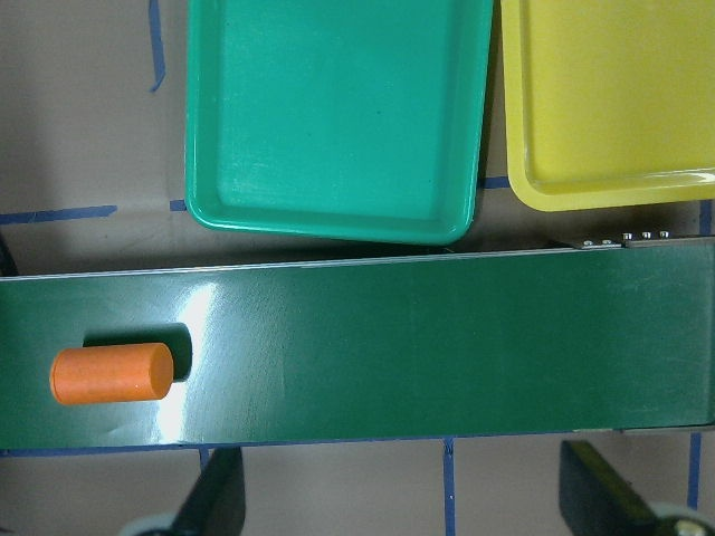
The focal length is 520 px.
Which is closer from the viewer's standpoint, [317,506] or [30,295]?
[30,295]

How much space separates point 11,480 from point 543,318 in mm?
558

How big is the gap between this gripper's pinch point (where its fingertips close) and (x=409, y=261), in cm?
26.1

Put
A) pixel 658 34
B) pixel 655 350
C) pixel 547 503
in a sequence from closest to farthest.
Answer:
pixel 655 350 < pixel 658 34 < pixel 547 503

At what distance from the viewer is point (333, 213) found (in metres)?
0.477

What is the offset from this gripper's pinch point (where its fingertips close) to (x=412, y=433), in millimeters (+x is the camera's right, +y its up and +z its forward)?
(30, -81, 271)

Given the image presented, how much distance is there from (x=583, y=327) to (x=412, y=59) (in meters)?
0.270

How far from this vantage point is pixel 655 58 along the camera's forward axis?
444 mm

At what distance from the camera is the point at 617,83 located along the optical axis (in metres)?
0.449

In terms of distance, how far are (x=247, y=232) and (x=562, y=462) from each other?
0.389 metres

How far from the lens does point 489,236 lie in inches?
18.83

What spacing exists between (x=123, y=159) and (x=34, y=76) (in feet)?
0.360

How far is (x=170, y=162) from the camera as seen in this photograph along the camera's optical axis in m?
0.479

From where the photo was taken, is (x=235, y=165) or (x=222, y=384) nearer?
(x=222, y=384)

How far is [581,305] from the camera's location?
0.410 metres

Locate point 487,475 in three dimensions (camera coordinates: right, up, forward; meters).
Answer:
(0.123, -0.210, 0.514)

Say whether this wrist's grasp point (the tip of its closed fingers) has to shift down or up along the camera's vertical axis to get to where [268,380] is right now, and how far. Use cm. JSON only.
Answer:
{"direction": "down", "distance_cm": 3.7}

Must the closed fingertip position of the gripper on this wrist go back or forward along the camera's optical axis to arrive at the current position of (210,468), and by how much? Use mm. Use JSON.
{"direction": "back", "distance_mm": 29}

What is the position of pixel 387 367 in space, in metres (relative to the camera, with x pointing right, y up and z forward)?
(0.019, -0.085, 0.425)

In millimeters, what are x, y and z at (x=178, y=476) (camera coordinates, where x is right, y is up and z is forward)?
(-190, -217, 527)

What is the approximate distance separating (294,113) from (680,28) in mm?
341

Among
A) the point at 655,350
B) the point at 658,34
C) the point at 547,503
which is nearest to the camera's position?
the point at 655,350

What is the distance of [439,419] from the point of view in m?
0.428

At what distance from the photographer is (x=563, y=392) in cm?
41.9

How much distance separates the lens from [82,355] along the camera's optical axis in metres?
0.413

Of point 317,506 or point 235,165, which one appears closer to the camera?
point 235,165

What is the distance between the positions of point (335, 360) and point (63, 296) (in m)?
0.233
